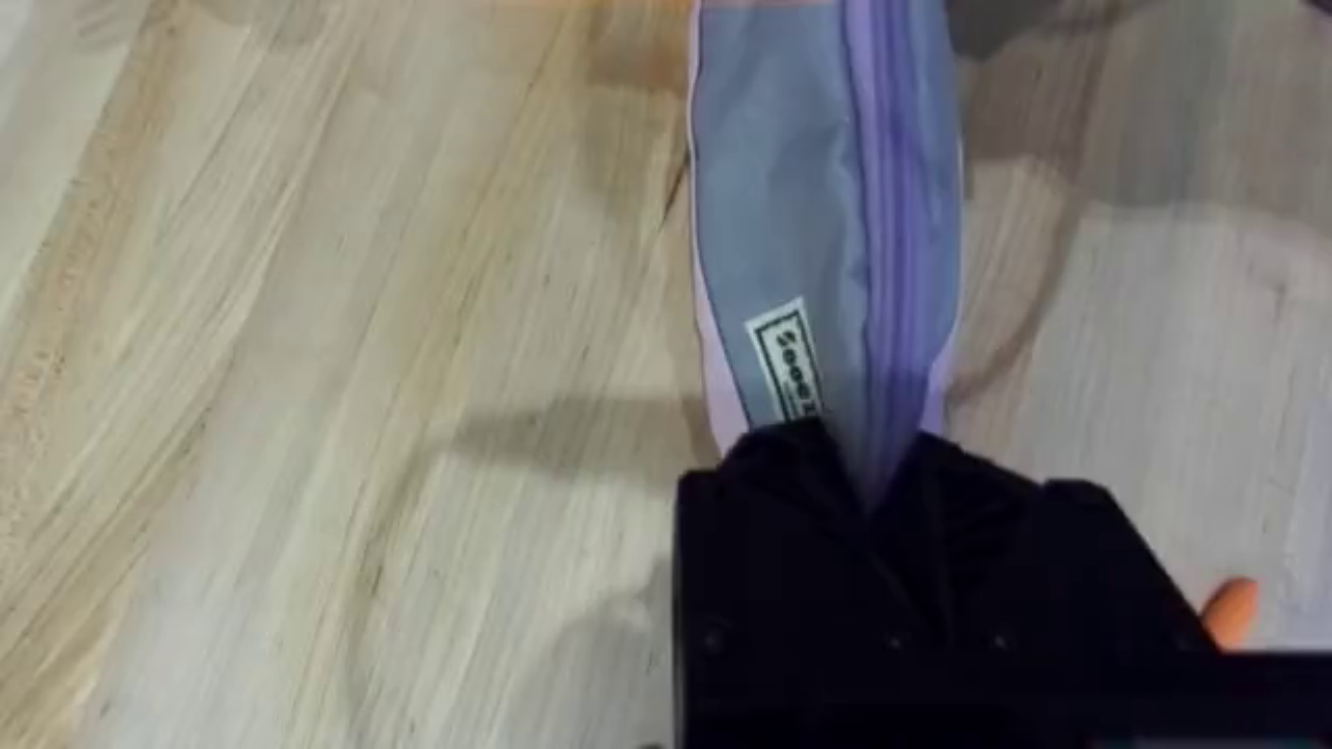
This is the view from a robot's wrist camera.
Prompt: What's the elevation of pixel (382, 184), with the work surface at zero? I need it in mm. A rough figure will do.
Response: about 0 millimeters

